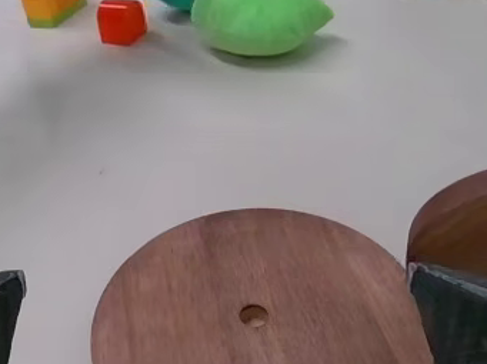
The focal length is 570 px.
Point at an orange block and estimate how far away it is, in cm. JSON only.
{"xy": [120, 22], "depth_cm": 46.8}
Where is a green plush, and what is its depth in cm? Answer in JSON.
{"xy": [250, 13], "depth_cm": 39.6}
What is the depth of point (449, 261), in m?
0.199
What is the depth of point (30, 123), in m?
0.397
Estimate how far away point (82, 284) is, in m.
0.270
